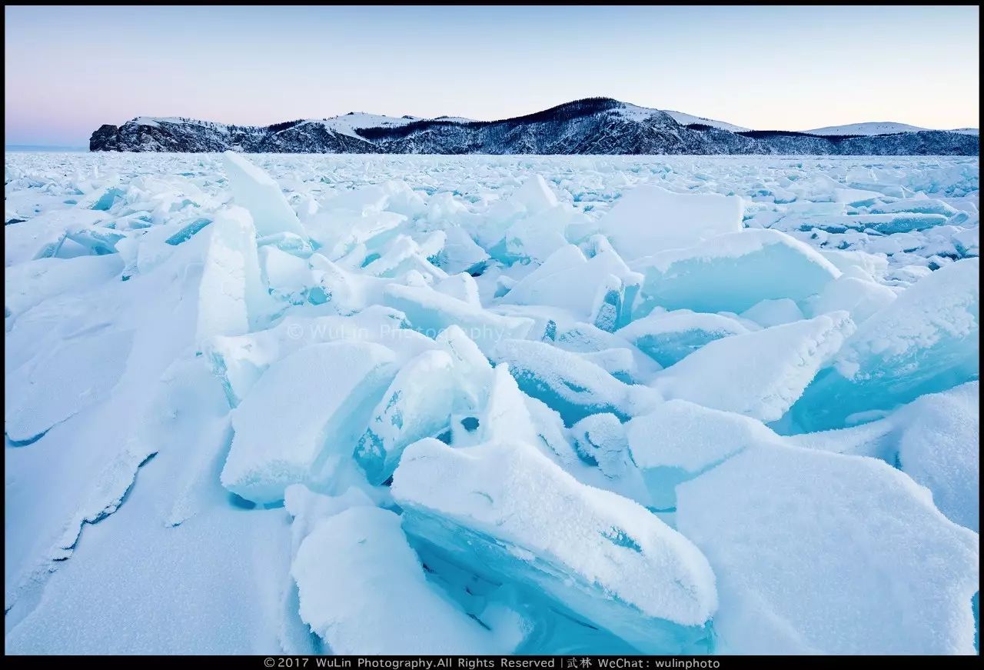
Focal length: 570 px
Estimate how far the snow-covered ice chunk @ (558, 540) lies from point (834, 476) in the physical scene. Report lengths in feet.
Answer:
About 2.5 feet apart.
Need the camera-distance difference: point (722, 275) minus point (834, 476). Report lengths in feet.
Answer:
by 1.0 feet
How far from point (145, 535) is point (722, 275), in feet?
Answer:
Approximately 6.1 feet.
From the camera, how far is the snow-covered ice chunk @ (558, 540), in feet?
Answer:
The snow-covered ice chunk @ (558, 540) sits about 4.8 feet away.
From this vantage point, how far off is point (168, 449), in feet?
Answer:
Its depth is about 5.4 feet.
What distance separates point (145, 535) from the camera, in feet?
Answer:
Approximately 5.2 feet.
